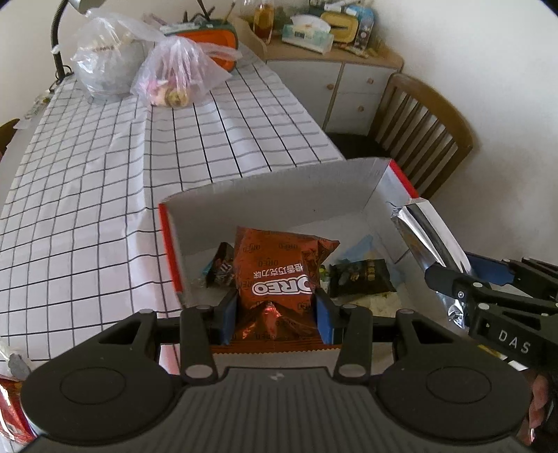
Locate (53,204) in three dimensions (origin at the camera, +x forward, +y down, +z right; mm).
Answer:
(325, -49, -381)

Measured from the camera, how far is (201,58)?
41.3 centimetres

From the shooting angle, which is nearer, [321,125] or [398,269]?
[398,269]

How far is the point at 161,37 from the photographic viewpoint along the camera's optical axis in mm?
371

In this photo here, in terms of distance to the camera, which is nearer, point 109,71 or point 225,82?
point 109,71

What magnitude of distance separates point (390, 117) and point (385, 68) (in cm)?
22.1

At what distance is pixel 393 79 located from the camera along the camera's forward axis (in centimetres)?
81.2

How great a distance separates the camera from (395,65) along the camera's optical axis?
31.47 inches

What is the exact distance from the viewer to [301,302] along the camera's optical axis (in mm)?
132

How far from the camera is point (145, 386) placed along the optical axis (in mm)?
49

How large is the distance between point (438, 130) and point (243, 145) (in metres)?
0.754

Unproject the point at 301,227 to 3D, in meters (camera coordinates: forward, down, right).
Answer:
(0.356, -0.007, 0.035)

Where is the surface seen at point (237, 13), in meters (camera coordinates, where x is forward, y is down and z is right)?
(0.668, -0.771, -0.133)

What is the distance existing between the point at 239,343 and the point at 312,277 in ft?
0.176

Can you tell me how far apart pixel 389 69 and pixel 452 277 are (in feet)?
3.223

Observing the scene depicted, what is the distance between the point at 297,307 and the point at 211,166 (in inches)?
12.99

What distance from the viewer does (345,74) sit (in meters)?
0.776

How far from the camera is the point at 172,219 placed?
0.245 metres

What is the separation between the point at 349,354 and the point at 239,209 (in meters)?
0.231

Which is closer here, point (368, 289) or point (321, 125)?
point (368, 289)

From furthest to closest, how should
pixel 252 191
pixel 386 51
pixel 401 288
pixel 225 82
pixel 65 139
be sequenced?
pixel 386 51, pixel 225 82, pixel 65 139, pixel 401 288, pixel 252 191

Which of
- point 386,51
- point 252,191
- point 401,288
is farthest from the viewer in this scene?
point 386,51

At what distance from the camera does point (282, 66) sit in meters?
0.679
